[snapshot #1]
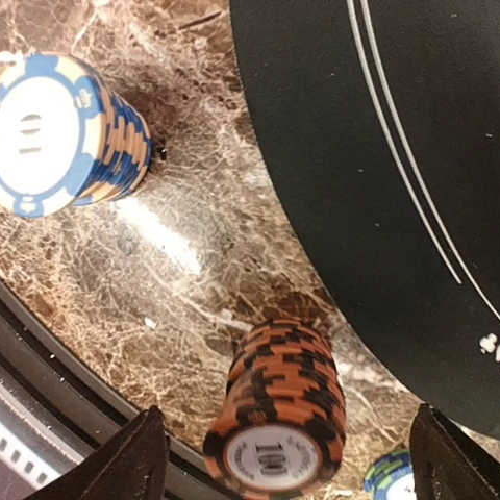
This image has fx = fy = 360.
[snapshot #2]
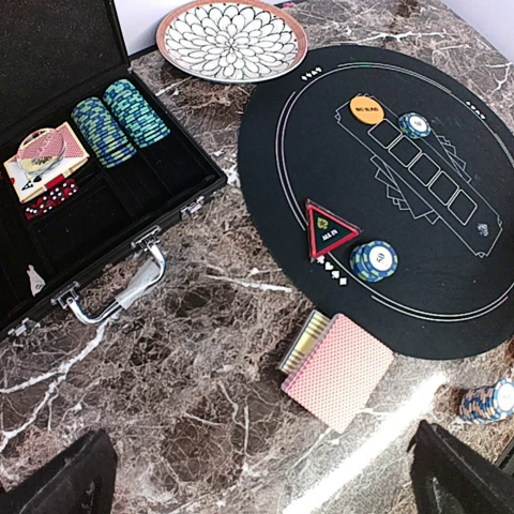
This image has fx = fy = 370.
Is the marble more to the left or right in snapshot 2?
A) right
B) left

B

